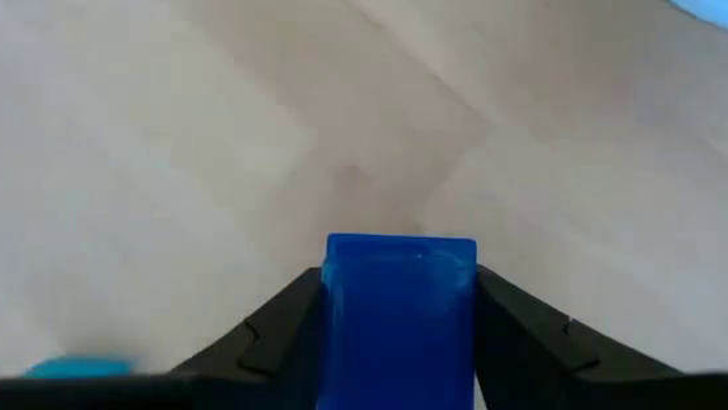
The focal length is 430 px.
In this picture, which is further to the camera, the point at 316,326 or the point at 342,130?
the point at 342,130

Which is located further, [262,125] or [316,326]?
[262,125]

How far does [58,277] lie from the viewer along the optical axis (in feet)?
0.604

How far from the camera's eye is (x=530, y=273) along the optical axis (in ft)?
0.543

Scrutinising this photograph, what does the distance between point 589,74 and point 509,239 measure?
0.070 m

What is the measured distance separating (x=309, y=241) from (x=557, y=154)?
4.04 inches

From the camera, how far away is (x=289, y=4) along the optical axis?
6.86 inches

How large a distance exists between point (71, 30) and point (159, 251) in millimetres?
103

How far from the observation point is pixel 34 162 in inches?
7.28

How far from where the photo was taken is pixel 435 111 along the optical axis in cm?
16.9

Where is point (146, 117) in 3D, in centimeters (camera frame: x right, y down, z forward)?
(-9.2, -3.7, 18.0)

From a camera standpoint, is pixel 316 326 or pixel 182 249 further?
pixel 182 249

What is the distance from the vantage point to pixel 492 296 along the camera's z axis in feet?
0.280

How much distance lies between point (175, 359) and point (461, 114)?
0.156 m

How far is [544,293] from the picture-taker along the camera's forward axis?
0.541ft

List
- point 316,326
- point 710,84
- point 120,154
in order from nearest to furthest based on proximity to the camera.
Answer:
point 316,326 < point 710,84 < point 120,154

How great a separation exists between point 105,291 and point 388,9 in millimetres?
168

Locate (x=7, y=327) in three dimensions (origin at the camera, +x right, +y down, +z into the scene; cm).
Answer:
(-16.0, 5.5, 18.6)

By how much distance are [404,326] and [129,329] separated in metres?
0.144

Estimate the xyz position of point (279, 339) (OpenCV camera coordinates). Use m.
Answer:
(-0.014, 0.022, 0.068)

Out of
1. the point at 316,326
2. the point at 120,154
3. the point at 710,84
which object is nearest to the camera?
the point at 316,326

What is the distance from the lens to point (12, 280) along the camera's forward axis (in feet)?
0.610

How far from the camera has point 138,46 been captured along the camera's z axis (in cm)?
18.0
